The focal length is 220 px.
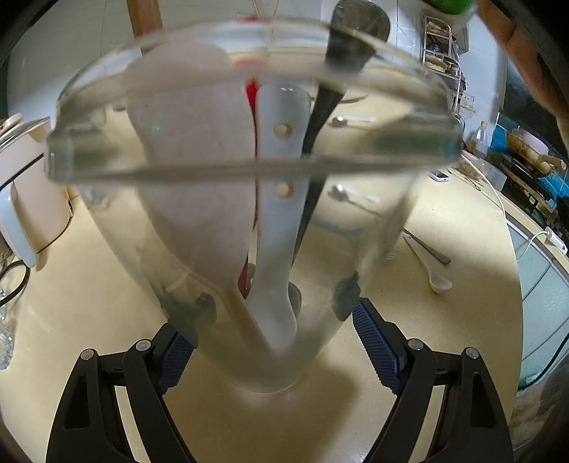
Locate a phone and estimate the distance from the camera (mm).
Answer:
(439, 175), 418 mm

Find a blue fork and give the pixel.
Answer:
(341, 228)

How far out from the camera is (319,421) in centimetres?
10.5

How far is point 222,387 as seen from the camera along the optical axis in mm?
120

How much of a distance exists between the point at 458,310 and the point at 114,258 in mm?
378

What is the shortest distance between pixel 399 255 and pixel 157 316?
0.25 metres

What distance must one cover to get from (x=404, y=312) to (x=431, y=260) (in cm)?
9.7

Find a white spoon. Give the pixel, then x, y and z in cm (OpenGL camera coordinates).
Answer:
(430,271), at (16.1, -3.2, -19.8)

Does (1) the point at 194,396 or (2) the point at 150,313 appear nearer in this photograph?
(1) the point at 194,396

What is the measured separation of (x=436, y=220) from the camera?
0.945 feet

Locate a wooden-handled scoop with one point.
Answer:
(192, 160)

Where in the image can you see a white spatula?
(281, 199)

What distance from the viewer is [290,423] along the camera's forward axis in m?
0.10

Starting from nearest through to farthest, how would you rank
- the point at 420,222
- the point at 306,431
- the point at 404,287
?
1. the point at 306,431
2. the point at 404,287
3. the point at 420,222

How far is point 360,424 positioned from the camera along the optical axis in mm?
100

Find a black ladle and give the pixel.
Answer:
(320, 107)

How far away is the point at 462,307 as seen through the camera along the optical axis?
167 mm

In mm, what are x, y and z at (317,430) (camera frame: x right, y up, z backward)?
(22, -118, -100)

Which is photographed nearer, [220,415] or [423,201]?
[220,415]

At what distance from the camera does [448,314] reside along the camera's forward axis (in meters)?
0.16

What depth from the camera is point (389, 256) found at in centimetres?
22.1

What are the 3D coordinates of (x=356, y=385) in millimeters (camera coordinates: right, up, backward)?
(52, -99, -123)
